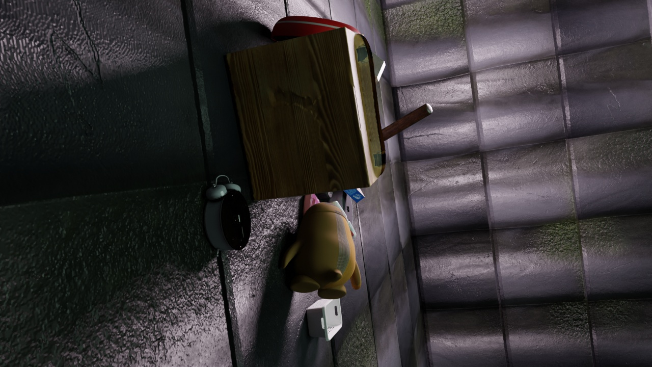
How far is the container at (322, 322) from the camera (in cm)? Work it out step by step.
Opposite edges: (327, 299), (327, 340)
Real size ~ 9.9 cm
Size in pixels = 340 - 299 = 41 px
Focal length ~ 470 px
Depth = focal length * real size / size in pixels = 470 * 9.9 / 41 = 113.5 cm
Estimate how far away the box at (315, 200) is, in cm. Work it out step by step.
Opposite edges: (302, 209), (356, 234)
Real size ~ 15.0 cm
Size in pixels = sqrt((356 - 302)**2 + (234 - 209)**2) = 60 px
Depth = focal length * real size / size in pixels = 470 * 15.0 / 60 = 117.5 cm
